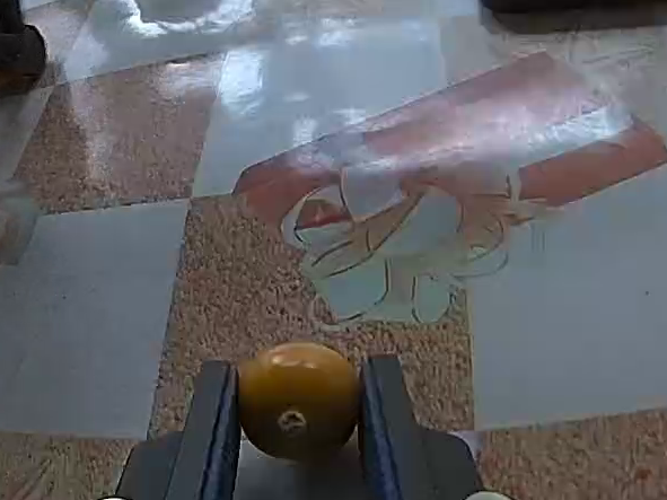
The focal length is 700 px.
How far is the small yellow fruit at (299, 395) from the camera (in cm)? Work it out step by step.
Real size ≈ 2.0 cm
Opposite edges: (299, 341), (299, 461)
Size in pixels = 461 - 341 = 120 px
Depth = focal length * real size / size in pixels = 700 * 2.0 / 120 = 11.7 cm
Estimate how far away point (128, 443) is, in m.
0.14
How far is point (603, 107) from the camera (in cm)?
16.1
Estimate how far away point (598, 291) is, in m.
0.13
